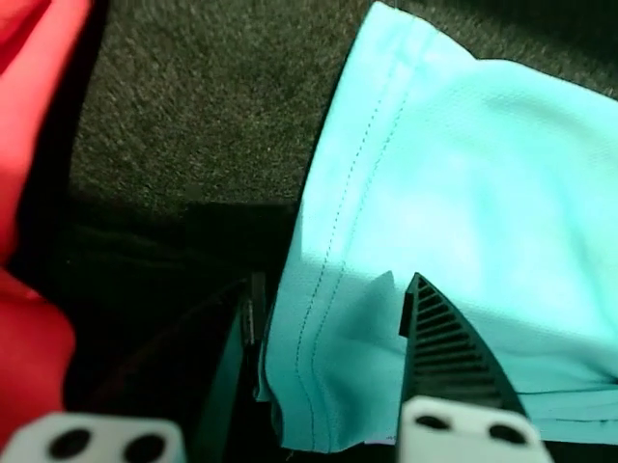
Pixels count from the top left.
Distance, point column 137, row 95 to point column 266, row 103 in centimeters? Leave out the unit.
4.0
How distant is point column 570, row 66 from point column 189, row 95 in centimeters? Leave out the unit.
11.7
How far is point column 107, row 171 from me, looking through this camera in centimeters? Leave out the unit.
14.1
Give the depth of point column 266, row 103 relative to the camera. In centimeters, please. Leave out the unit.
13.6
